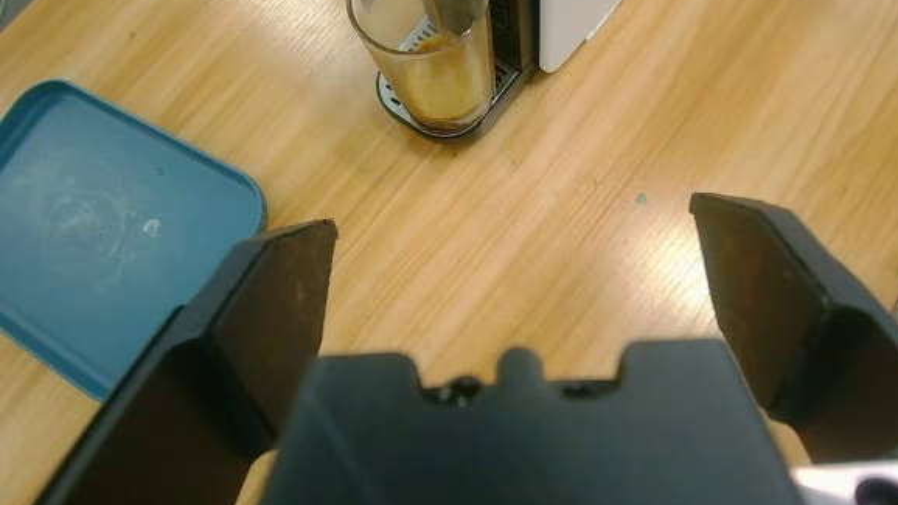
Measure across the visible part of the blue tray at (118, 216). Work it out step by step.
Physical size ≈ 17.3 cm
Edges: (9, 333), (163, 132)
Size in the image = √((163 − 9)² + (333 − 132)²) = 253 px
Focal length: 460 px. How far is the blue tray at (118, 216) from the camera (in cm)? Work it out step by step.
Distance = focal length × physical size ÷ size in the image = 460 × 17.3 ÷ 253 = 31.5 cm
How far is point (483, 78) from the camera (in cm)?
27.3
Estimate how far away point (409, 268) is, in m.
0.311
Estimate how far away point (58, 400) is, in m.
0.298
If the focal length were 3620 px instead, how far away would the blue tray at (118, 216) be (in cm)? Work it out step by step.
Distance = focal length × physical size ÷ size in the image = 3620 × 17.3 ÷ 253 = 247.5 cm
